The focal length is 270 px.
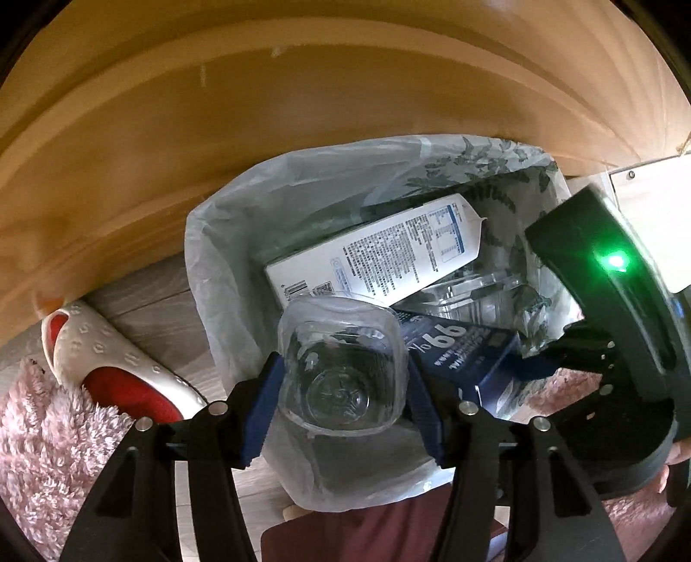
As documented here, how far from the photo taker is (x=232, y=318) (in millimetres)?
105

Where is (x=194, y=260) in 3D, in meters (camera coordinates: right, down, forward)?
(-0.059, -0.012, 0.095)

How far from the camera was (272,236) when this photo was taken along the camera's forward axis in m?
0.195

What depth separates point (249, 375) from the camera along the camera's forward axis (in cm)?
10.5

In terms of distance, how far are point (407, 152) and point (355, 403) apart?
0.134 metres

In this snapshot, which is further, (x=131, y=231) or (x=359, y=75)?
(x=131, y=231)

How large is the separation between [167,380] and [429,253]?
310mm

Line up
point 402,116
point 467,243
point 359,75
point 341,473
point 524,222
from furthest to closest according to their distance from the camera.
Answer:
point 467,243, point 524,222, point 341,473, point 402,116, point 359,75

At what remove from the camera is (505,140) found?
0.452ft

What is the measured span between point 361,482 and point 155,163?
18.5 centimetres

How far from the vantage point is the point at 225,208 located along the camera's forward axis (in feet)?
0.337

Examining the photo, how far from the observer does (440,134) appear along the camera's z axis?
0.122 metres

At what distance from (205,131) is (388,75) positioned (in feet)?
0.209

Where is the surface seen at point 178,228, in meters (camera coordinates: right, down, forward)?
(-0.107, -0.041, 0.148)

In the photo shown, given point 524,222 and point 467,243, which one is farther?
point 467,243

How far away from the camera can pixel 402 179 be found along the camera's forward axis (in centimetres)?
16.5

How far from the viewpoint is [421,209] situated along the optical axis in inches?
9.05

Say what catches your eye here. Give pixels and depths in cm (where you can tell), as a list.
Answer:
- red-and-white slipper [112, 368]
- pink shaggy rug [48, 441]
- white printed carton [380, 251]: 22.1 cm
